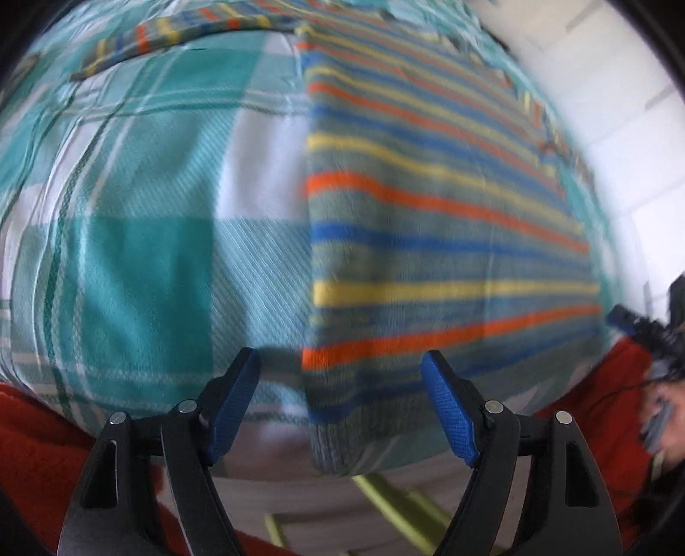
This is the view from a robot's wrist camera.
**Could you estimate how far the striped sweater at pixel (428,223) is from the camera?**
Around 13.4 cm.

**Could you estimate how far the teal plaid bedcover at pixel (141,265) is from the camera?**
Around 9.3 cm.

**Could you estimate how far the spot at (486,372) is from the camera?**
Around 13.4 cm.

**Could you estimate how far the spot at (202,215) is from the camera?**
Around 10.7 cm.

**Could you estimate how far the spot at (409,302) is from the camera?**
Around 12.4 cm.

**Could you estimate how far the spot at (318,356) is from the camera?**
Around 10.7 cm.

